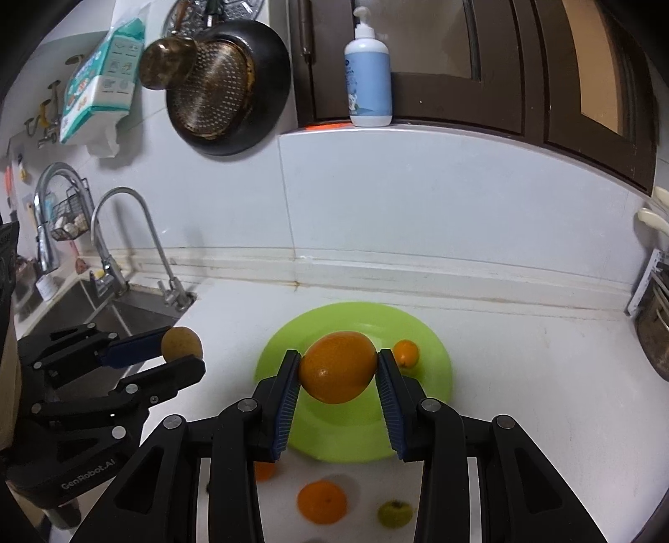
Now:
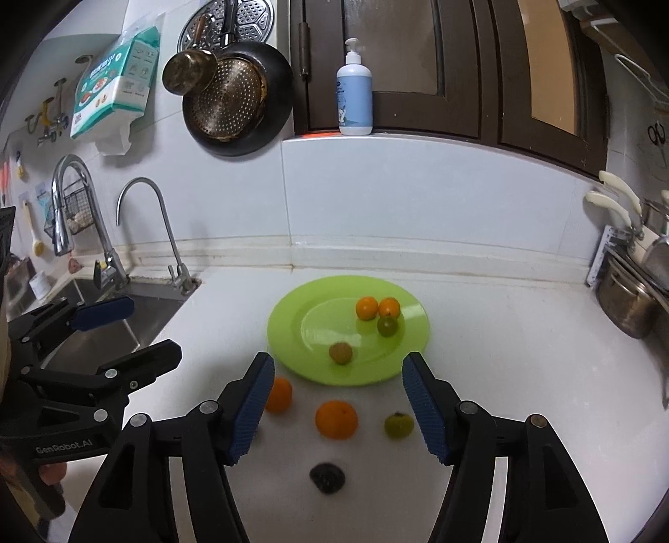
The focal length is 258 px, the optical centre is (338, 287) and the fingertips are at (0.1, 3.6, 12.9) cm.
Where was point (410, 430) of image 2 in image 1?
[406, 522]
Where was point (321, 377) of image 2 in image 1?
[311, 447]
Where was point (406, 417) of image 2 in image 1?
[404, 508]
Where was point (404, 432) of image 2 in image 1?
[400, 524]
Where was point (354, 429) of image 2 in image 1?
[342, 515]
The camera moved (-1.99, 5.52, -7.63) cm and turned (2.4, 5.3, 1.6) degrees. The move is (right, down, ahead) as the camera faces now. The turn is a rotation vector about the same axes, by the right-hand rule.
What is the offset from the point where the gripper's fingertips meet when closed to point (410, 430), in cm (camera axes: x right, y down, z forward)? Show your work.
Same point in image 1: (406, 522)
Lens distortion: too large to triangulate
Depth ≈ 20.9 cm
Right of the camera ≈ 6.8 cm
Down from the camera ≈ 13.6 cm
Offset = (right, down, depth) − fingertips = (6.8, 13.6, 20.9) − (0.1, 3.6, 12.9) = (6.7, 10.0, 8.0) cm
Between the fingers? no
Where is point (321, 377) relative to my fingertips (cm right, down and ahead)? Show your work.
Same point in image 1: (311, 447)
Lens distortion: too large to triangulate
Depth ≈ 26.9 cm
Right of the camera ≈ -1.8 cm
Down from the camera ≈ 9.9 cm
Offset = (right, down, depth) − fingertips = (-1.8, 9.9, 26.9) − (0.1, 3.6, 12.9) = (-1.9, 6.3, 14.0) cm
Between the fingers? no
